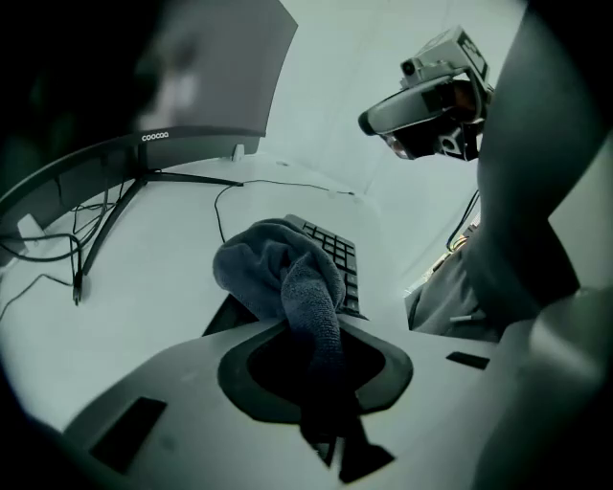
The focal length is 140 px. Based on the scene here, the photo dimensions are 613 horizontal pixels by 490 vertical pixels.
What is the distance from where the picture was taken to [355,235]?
1.048 ft

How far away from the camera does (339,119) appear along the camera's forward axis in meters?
0.553

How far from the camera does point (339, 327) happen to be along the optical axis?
3.31 inches

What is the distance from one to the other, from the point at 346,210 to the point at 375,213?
0.561 ft

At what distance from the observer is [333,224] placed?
32.4cm

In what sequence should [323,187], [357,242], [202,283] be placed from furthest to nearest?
[323,187] → [357,242] → [202,283]

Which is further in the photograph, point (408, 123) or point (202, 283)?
point (202, 283)

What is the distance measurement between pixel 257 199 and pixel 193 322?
253mm

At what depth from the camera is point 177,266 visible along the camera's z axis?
128mm

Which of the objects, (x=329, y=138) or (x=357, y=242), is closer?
(x=357, y=242)

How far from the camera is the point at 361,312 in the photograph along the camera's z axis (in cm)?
17.0

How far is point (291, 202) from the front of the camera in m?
0.334

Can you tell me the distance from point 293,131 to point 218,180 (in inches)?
22.66

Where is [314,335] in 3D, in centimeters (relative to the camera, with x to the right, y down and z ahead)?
(0.4, 5.6, 7.9)

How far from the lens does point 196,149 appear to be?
281 mm

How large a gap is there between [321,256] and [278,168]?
53.0 cm

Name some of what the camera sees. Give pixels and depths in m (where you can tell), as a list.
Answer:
- keyboard (337,253): 0.212 m
- cloth (273,268)
- smooth desk (164,268)

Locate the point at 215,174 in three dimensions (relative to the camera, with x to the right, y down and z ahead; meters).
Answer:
(-0.239, -0.180, 0.316)
